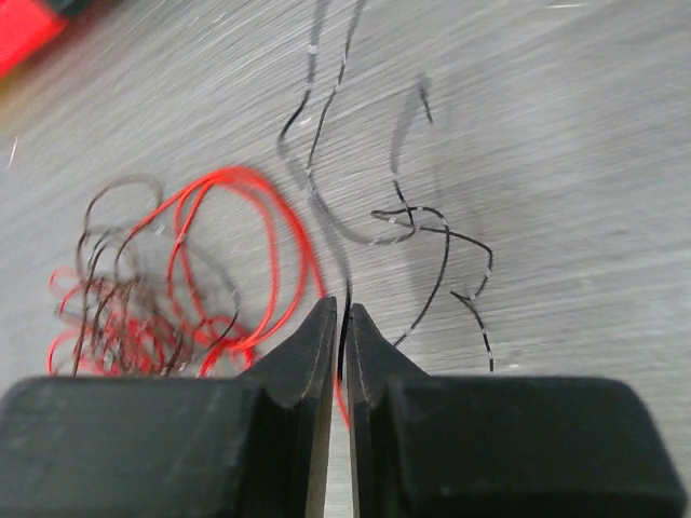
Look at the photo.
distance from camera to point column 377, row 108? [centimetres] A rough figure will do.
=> Its depth is about 21 cm.
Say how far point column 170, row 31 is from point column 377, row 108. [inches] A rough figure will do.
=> Just about 6 in.
